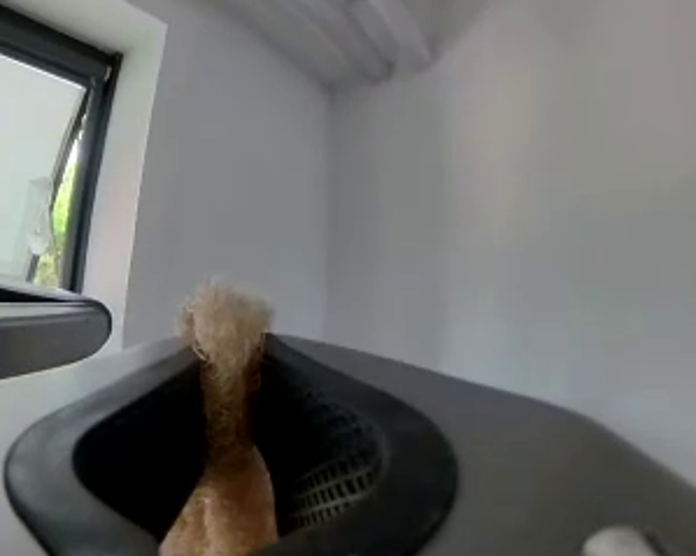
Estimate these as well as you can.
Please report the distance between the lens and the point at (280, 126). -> 130.2 cm
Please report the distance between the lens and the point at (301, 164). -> 145.5 cm
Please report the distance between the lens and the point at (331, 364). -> 9.4 cm
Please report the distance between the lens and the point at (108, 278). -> 77.9 cm
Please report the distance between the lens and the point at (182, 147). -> 84.3 cm
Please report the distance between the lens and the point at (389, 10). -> 104.6 cm
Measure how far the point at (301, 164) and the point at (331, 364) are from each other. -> 146.2 cm
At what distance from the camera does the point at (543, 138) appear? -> 127.8 cm
